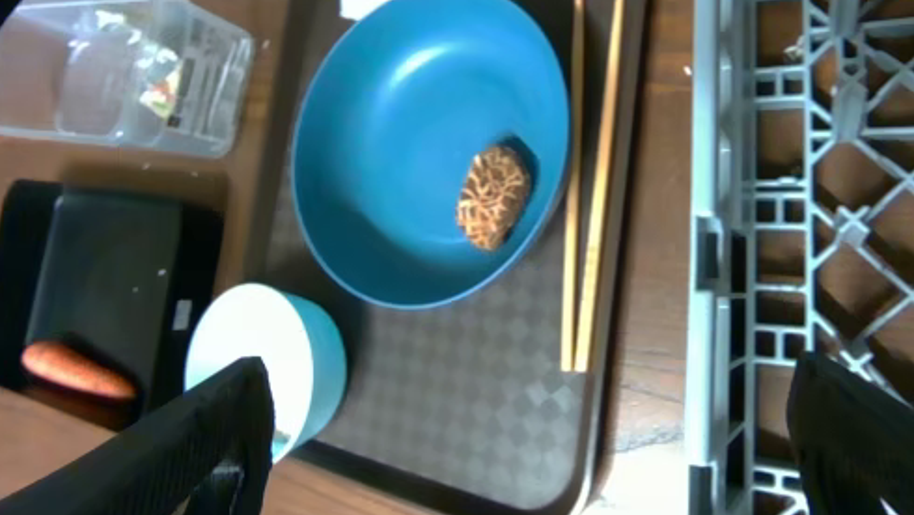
> How far forward must the end effector still travel before its fingertips draw even with the black tray at pixel 463,430? Answer in inches.
8.2 inches
> Along the approach direction, how far must the gripper still advance to reach the bowl at pixel 439,84? Answer in inches.
13.5 inches
> Robot, how far are your fingertips from the brown food scrap at pixel 497,185? Answer in inches.
10.9 inches
